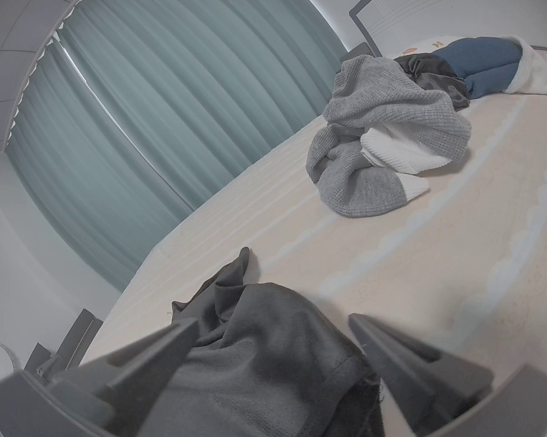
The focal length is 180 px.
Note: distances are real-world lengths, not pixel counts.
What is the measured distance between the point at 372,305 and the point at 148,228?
1.806m

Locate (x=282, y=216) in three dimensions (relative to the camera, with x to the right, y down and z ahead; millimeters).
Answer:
(14, -3, 268)

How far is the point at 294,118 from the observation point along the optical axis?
3.989ft

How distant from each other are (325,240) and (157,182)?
4.992ft

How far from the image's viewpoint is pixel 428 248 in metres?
0.100

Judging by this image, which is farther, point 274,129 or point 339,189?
point 274,129

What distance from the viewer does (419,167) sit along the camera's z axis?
0.139 m

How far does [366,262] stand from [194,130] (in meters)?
1.394

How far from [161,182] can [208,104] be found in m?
0.692

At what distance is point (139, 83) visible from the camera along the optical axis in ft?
3.133

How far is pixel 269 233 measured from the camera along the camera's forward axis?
25.2cm

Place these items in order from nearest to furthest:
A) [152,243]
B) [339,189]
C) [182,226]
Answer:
[339,189]
[182,226]
[152,243]

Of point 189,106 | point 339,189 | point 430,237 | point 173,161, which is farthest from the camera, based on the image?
point 173,161

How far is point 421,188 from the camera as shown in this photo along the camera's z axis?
0.130 meters

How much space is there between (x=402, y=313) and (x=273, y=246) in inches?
6.19

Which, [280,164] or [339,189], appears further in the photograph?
[280,164]

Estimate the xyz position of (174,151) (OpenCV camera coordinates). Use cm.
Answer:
(-73.2, -51.1, 121.6)

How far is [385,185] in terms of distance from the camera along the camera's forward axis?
153 millimetres

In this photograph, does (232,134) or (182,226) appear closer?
(182,226)

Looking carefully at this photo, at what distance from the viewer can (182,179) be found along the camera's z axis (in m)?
1.315

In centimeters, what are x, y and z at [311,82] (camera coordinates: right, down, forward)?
(28.1, -99.4, 114.3)

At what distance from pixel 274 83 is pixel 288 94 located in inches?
4.73

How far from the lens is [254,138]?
1250mm
